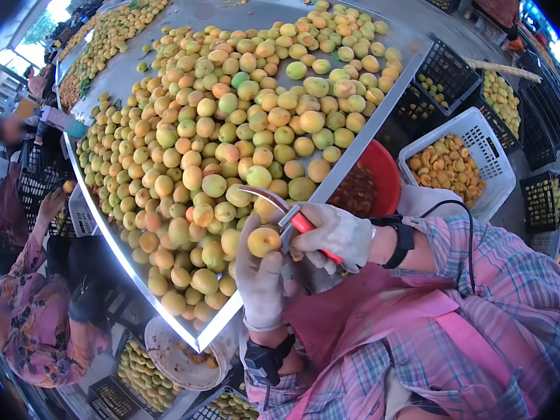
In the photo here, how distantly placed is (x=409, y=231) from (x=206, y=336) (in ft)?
1.31

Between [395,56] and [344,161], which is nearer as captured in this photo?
[344,161]

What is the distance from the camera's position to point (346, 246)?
0.24 m

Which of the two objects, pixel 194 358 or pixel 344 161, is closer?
pixel 344 161

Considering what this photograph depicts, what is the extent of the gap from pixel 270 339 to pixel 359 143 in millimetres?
363

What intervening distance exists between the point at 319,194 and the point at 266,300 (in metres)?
0.20

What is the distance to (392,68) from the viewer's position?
399 millimetres

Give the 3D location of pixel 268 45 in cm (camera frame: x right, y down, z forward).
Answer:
(-2.7, -40.0, 41.1)

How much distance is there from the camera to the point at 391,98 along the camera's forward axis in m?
0.37

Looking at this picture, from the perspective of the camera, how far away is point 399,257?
0.810 ft

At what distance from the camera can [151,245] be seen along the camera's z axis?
16.59 inches

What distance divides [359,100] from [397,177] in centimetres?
27.8

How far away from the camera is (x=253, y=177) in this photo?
361 millimetres

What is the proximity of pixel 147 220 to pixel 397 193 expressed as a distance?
25.39 inches

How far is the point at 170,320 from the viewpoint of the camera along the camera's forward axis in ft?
1.22

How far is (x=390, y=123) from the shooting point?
0.81m

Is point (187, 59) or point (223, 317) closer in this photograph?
point (223, 317)

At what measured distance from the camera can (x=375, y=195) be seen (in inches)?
26.60

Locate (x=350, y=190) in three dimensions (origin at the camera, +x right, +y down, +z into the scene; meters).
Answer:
(0.233, -0.065, 0.683)

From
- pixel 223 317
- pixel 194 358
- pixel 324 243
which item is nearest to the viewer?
pixel 324 243

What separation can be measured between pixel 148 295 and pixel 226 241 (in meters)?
0.24

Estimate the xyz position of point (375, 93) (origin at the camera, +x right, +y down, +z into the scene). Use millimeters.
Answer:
(207, -253, 383)

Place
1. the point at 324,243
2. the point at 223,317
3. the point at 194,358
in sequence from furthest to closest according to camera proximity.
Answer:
1. the point at 194,358
2. the point at 223,317
3. the point at 324,243
